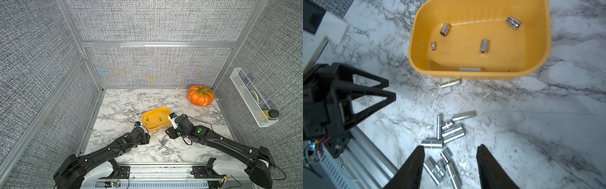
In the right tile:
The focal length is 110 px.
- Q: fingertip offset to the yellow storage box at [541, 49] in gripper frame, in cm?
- 13.9 centimetres to the right, then 7.0 centimetres up, then 11.3 centimetres forward
